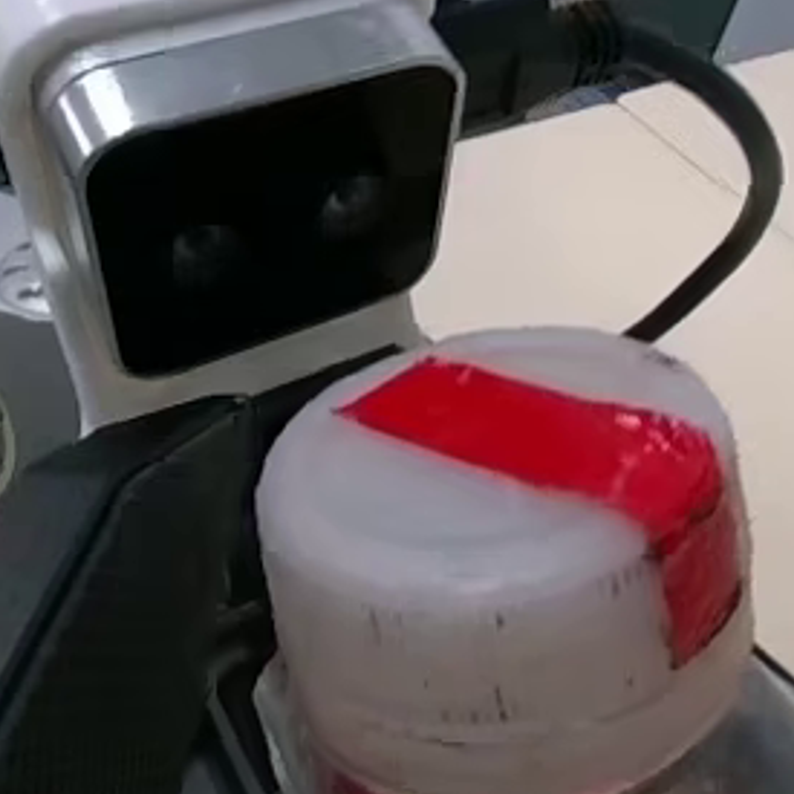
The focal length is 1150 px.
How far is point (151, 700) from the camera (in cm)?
7.5
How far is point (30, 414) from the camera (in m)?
0.20
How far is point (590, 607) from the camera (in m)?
0.07
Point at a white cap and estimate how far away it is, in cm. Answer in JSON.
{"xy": [506, 512], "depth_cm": 7.5}
